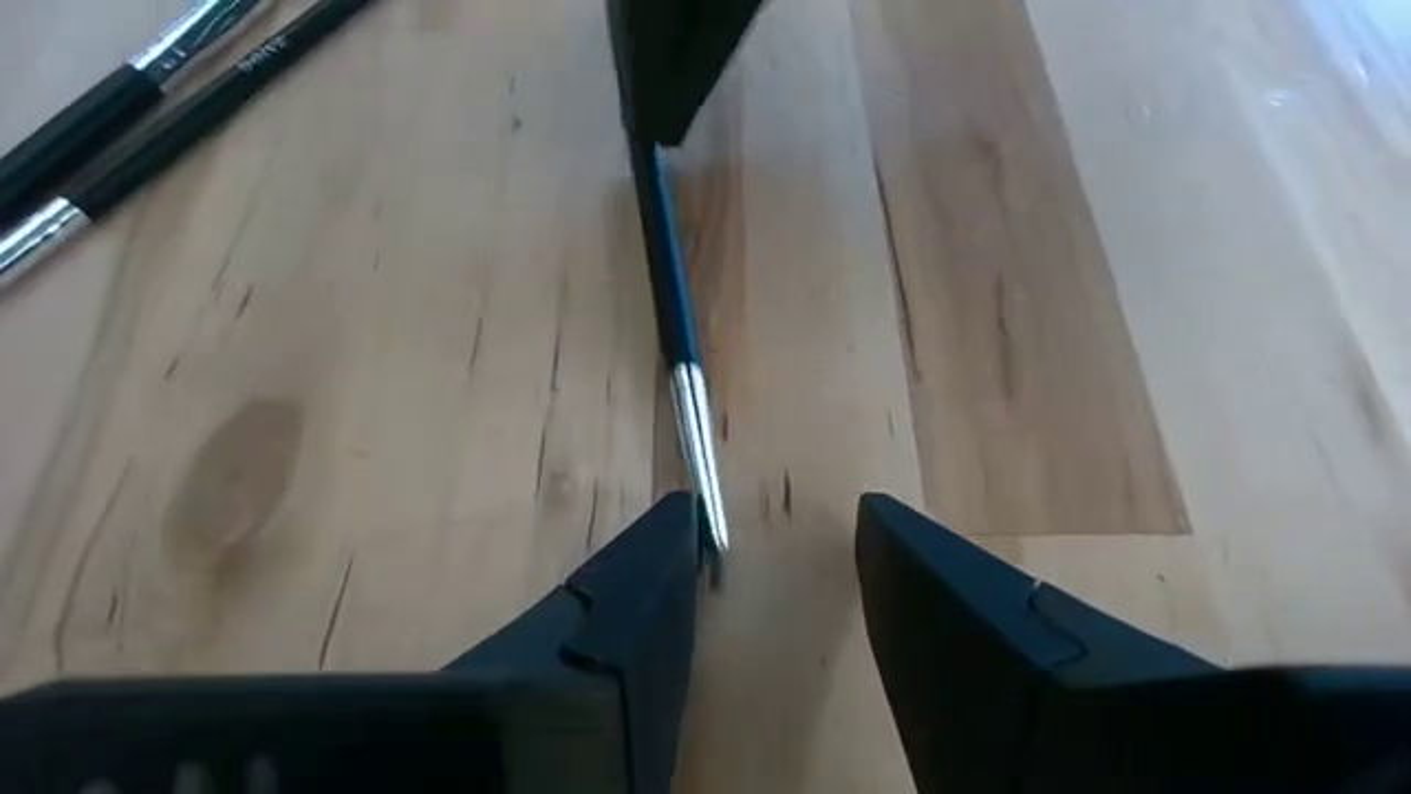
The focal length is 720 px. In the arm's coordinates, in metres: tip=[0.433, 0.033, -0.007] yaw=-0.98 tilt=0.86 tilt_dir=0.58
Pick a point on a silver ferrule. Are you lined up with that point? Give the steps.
Silver ferrule: pixel (693, 451)
Spot straight below the gripper: (785, 526)
Gap right in the picture: about -0.014 m
Gap up in the picture: about 0.013 m
Picture right, in the arm's axes = (cos(yaw), sin(yaw)) = (cos(-0.98), sin(-0.98)) = (0.557, -0.830)
Picture up, in the arm's axes = (-sin(yaw), cos(yaw)) = (0.830, 0.557)
Move = gap right * picture right + gap up * picture up = -0.014 * (0.557, -0.830) + 0.013 * (0.830, 0.557) = (0.003, 0.019) m
Goal = tip + move = (0.433, 0.033) + (0.003, 0.019) = (0.436, 0.052) m
Distance to move = sqrt(0.003^2 + 0.019^2) = 0.019 m
Lined up (within 0.02 m)? 0.019 < 0.02, so yes
